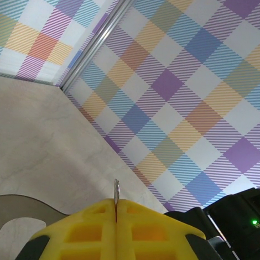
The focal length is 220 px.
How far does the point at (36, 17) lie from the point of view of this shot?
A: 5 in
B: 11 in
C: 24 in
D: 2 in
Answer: C
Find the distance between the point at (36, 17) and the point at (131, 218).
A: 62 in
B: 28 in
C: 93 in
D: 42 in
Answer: B
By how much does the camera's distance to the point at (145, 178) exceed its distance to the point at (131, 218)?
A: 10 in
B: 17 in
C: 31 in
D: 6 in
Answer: C
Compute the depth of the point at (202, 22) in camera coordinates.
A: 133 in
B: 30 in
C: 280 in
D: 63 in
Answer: B
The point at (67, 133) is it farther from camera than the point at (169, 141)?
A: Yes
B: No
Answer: B
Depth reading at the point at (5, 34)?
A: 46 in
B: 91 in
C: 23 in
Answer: C
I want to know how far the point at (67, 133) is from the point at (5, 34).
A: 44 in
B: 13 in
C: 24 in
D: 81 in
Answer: B
